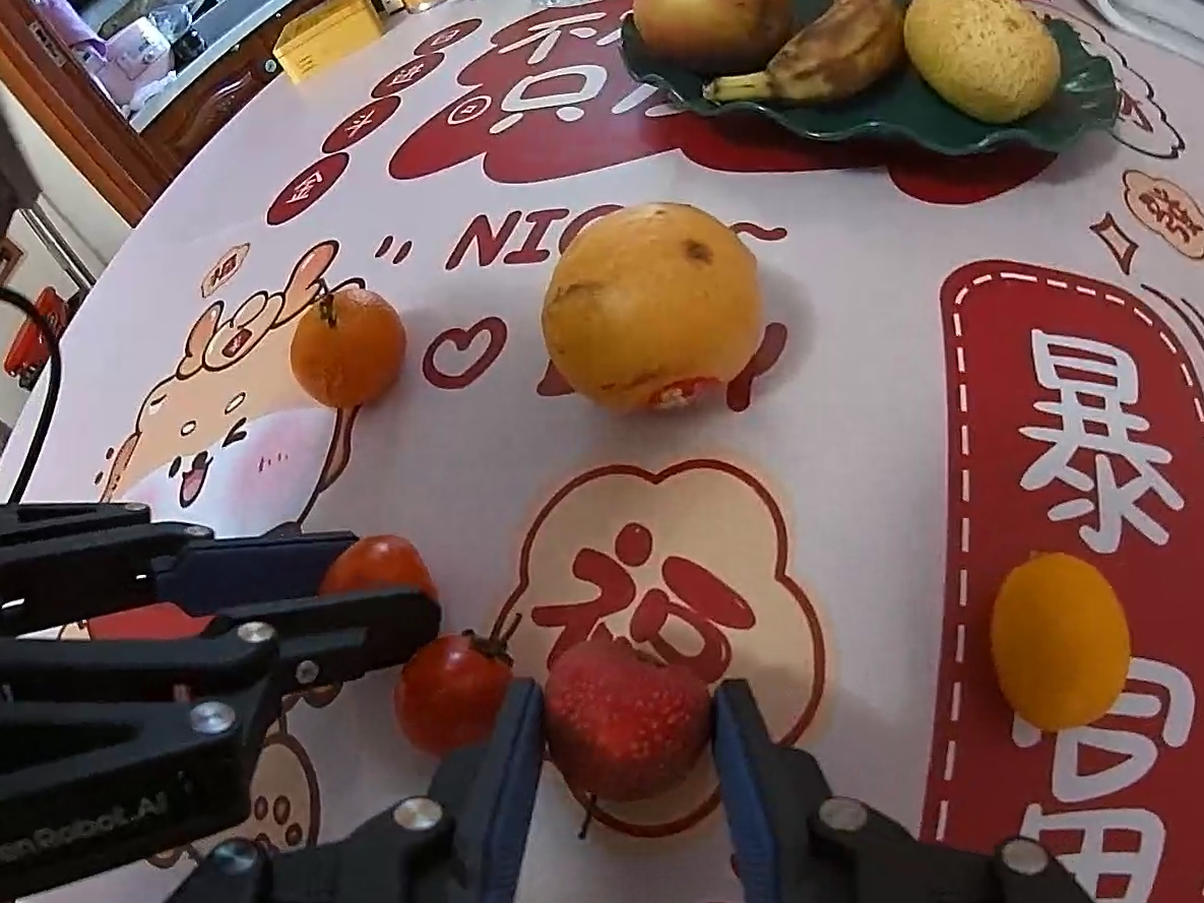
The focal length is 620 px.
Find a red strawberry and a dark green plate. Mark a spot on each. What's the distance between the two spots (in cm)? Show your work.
Red strawberry: pixel (628, 717), depth ≈ 10.8 cm
Dark green plate: pixel (1073, 103), depth ≈ 15.9 cm
Difference across the image ≈ 28.2 cm
Depth difference = 15.9 - 10.8 = 5.1 cm
Total distance = sqrt(difference across the image^2 + depth difference^2) = sqrt(28.2^2 + 5.1^2) = 28.7 cm
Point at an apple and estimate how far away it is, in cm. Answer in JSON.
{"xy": [709, 4], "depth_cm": 17.9}
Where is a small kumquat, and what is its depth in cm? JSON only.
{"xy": [1060, 641], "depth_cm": 9.6}
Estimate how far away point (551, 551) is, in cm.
15.7
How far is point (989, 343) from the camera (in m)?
0.151
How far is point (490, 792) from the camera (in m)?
0.085
